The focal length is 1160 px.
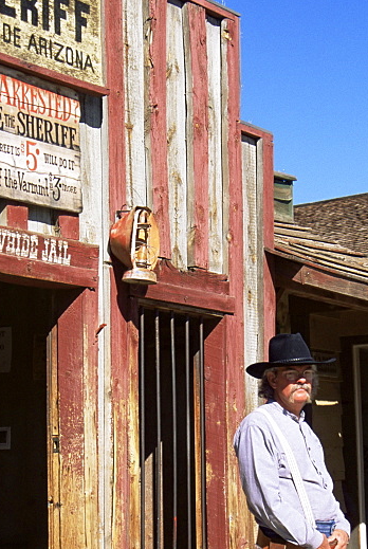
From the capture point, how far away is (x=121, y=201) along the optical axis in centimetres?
646

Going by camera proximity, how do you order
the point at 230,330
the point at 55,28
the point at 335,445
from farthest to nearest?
the point at 335,445 > the point at 230,330 > the point at 55,28

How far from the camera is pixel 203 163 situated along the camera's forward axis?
724 centimetres

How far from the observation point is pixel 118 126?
6.53m

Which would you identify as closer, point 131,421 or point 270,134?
point 131,421

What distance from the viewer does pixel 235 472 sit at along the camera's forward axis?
7.18m

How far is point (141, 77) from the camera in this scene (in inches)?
268

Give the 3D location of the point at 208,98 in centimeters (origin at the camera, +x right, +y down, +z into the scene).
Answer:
(16, -111, 739)

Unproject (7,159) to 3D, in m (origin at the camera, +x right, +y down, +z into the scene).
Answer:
(-0.87, -0.57, 5.73)

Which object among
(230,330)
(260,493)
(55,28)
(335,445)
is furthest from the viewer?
(335,445)

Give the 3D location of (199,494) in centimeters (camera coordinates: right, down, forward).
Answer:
(10, 136, 711)

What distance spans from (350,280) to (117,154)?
2656 millimetres

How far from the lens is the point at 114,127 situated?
650cm

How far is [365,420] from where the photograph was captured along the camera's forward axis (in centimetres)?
1342

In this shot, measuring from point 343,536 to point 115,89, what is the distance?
2.79 meters

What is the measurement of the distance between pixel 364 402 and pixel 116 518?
24.9 ft

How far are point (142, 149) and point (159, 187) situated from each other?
25 cm

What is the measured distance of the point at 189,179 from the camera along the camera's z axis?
7105 mm

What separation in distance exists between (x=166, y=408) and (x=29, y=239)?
78.0 inches

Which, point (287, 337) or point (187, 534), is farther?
point (187, 534)

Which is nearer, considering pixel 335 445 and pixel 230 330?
pixel 230 330

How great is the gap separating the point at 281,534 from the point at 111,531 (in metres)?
1.28

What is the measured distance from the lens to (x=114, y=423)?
6.26 meters
